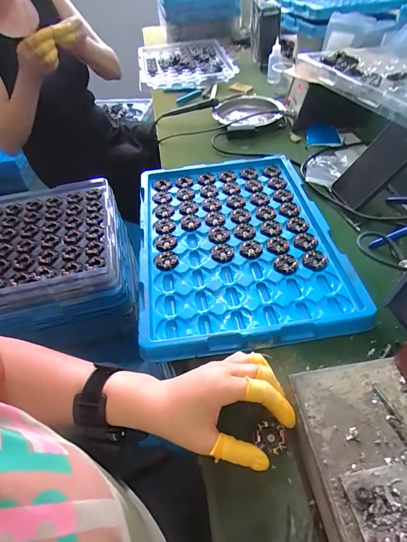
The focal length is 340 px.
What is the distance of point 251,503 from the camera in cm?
28.8

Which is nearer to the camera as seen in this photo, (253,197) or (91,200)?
(253,197)

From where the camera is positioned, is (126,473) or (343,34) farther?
(343,34)

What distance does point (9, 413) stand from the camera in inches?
9.90

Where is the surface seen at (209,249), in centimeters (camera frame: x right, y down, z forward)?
(0.9, -3.0, 49.3)

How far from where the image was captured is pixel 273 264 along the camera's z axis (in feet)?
1.531

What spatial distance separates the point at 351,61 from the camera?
2.275ft

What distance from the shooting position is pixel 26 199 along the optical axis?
0.687 metres

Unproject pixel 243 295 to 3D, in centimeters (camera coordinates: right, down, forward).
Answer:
(5.1, 3.1, 43.5)

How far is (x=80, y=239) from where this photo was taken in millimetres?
596

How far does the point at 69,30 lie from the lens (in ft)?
2.623

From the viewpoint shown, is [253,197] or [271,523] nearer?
[271,523]

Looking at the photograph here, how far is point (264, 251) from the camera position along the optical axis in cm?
48.2

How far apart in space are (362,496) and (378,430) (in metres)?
0.060

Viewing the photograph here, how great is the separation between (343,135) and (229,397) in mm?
647

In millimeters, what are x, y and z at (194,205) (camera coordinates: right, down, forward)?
(-15, -108, 565)

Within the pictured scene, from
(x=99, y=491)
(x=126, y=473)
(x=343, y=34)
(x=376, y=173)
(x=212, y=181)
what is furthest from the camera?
(x=343, y=34)

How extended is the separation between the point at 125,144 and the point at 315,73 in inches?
24.99

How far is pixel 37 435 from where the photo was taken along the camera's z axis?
264 mm

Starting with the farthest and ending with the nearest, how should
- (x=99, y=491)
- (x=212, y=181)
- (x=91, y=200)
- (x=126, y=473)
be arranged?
(x=91, y=200), (x=212, y=181), (x=126, y=473), (x=99, y=491)

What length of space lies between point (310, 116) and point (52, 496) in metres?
0.785

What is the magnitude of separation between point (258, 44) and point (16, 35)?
69.9 centimetres

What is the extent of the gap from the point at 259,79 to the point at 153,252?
793mm
